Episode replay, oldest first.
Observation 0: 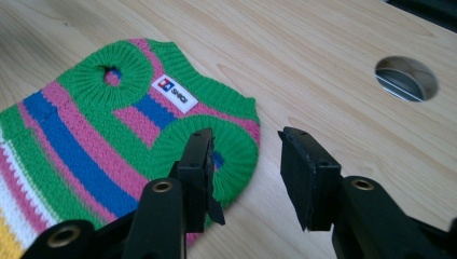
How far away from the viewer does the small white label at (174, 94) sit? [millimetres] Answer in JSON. {"result_mm": 174}
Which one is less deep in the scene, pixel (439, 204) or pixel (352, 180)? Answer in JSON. {"result": "pixel (352, 180)"}
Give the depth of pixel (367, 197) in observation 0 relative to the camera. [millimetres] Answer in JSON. {"result_mm": 63}
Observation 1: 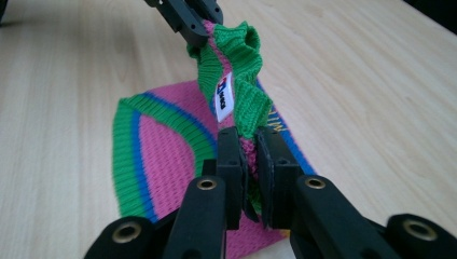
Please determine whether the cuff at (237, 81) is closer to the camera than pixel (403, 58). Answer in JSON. {"result": true}
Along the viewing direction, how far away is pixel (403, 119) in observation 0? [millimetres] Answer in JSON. {"result_mm": 177}
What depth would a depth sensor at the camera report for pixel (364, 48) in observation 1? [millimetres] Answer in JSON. {"result_mm": 315}
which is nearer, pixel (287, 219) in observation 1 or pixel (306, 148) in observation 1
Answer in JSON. {"result": "pixel (287, 219) in observation 1"}
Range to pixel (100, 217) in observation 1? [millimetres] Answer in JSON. {"result_mm": 162}
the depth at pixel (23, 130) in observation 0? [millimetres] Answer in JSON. {"result_mm": 164}
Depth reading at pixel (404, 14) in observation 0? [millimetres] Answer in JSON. {"result_mm": 235}
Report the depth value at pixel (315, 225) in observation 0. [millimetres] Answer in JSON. {"result_mm": 75}
